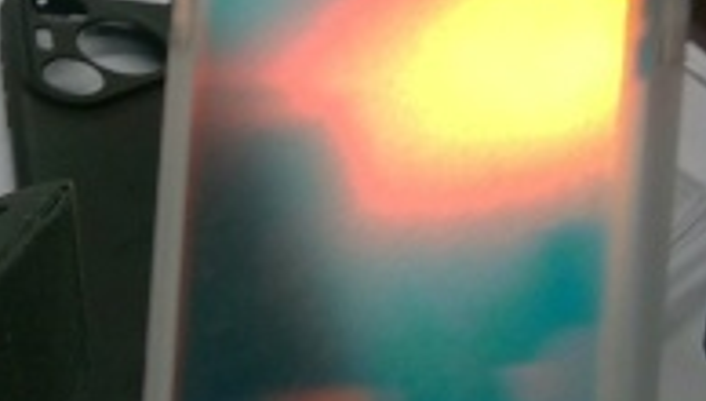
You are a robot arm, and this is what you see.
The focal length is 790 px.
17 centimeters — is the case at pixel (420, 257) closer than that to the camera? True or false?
true
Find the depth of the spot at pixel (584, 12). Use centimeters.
Maybe 11.5 centimeters.
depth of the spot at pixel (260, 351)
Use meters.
About 0.107 meters.
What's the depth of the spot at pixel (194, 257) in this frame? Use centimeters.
Looks like 10.5 centimeters.
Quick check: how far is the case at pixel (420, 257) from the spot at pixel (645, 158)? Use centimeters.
They're about 3.6 centimeters apart.
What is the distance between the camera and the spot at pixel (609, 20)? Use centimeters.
The camera is 11.5 centimeters from the spot at pixel (609, 20).
